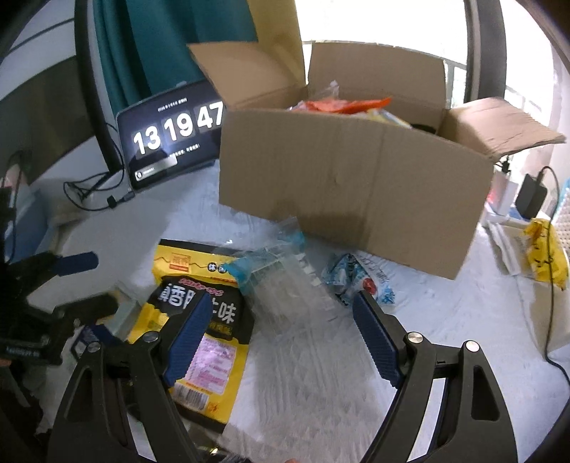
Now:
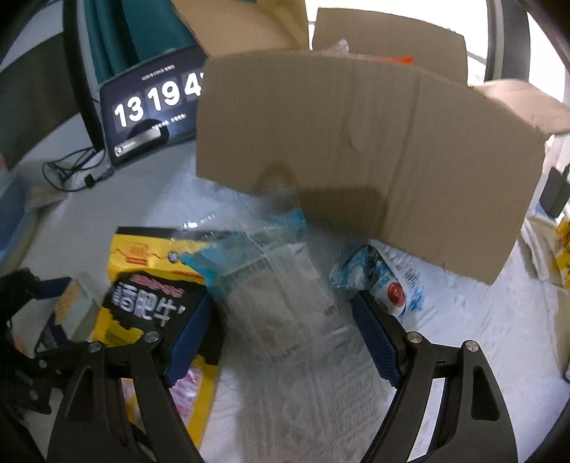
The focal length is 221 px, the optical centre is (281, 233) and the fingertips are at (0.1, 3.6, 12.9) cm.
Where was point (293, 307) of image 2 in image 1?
[299, 298]
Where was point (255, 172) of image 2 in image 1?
[266, 201]
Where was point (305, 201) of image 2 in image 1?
[303, 223]
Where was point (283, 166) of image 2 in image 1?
[287, 198]
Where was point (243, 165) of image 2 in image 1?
[257, 196]
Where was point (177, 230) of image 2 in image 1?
[212, 245]
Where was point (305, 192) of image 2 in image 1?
[303, 216]
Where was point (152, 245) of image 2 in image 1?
[192, 256]
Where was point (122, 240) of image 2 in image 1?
[166, 251]
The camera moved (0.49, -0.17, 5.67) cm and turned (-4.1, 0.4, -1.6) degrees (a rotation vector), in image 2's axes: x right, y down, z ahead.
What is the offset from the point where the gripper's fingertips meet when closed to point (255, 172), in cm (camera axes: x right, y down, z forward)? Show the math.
Match in image 1: (266, 201)
Lens distortion: too large to triangulate
Depth by eye ≈ 15.6 cm
Right of the camera = (x − centre x) × depth ÷ focal length = (255 − 281) × 15.6 ÷ 221 = -1.8 cm
Down from the camera = (y − centre y) × depth ÷ focal length = (172 − 233) × 15.6 ÷ 221 = -4.3 cm
Offset = (right, down, depth) − fingertips = (-1.8, -4.3, 15.6) − (0.1, 3.6, 12.9) = (-1.9, -7.9, 2.7) cm
Between the fingers? no
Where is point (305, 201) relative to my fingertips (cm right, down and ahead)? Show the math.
Match in image 1: (303, 223)
Lens distortion: small
Corrected for the turn = (303, 223) rotated by (4.1, -0.4, 1.6) degrees = (302, 208)
Shift in y = 208 − 201 = 7 px, too small to triangulate
Depth by eye ≈ 14.8 cm
Right of the camera = (x − centre x) × depth ÷ focal length = (305 − 281) × 14.8 ÷ 221 = 1.6 cm
Down from the camera = (y − centre y) × depth ÷ focal length = (201 − 233) × 14.8 ÷ 221 = -2.1 cm
Offset = (right, down, depth) − fingertips = (1.6, -2.1, 14.8) − (0.1, 3.6, 12.9) = (1.5, -5.7, 1.9) cm
Between the fingers? no
